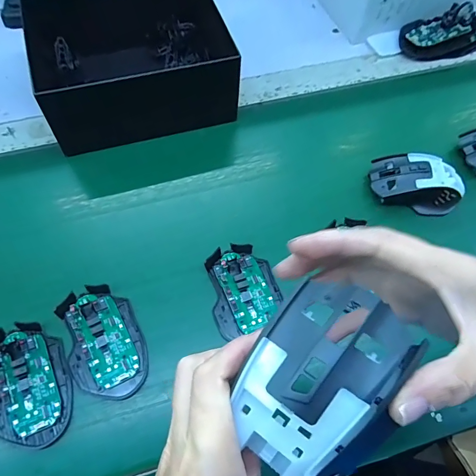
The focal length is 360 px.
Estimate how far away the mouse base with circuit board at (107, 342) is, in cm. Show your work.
Opposite edges: (88, 285), (120, 399)
True span ≈ 11.7 cm
Span in pixels = √((120 − 88)² + (399 − 285)²) = 118 px
Distance from the camera = focal length × true span / span in pixels = 360 × 11.7 / 118 = 35.7 cm
